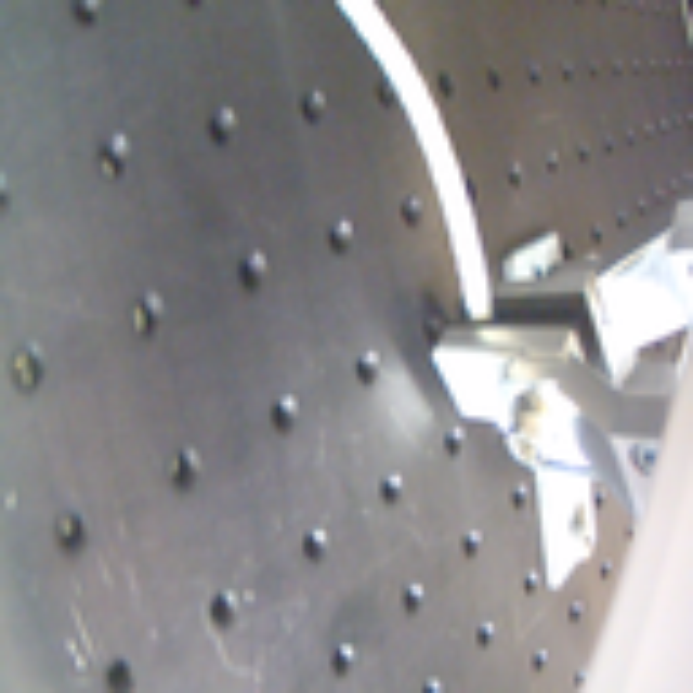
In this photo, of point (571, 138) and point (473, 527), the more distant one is point (571, 138).
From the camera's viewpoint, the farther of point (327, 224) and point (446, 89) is point (446, 89).
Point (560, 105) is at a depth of 198 millimeters.
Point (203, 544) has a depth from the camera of 113 millimeters.
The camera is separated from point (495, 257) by 171 millimeters.
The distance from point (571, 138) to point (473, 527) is 117 millimeters.
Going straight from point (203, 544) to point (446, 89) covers 117 millimeters.
